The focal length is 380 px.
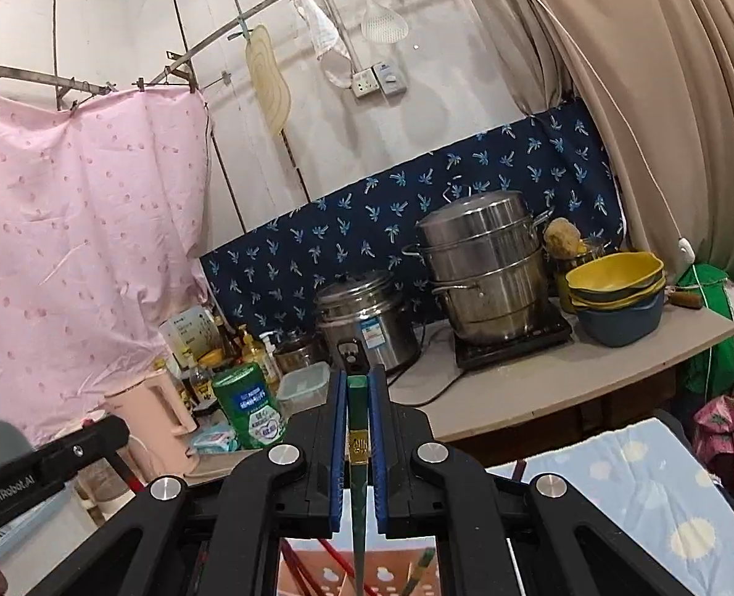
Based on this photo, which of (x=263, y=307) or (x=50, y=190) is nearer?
(x=50, y=190)

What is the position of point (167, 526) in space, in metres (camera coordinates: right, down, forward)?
(-0.034, 0.040, 0.051)

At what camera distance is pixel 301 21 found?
3.763 feet

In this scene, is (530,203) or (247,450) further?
(530,203)

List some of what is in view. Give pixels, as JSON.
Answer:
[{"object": "green chopstick", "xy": [358, 524]}]

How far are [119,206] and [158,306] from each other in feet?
1.164

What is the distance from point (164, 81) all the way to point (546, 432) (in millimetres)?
1650

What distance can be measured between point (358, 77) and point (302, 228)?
553mm

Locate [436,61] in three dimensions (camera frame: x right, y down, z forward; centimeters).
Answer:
(24.3, -81.0, 112.0)

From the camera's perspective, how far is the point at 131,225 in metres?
1.031

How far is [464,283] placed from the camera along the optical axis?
81.2cm

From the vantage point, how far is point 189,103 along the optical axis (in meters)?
1.194

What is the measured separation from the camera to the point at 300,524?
2.48 inches

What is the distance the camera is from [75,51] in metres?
0.952

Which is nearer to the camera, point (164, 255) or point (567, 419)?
point (567, 419)

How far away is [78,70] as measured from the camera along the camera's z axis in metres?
0.970

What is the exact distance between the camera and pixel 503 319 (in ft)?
2.688

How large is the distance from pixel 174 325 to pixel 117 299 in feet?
0.825
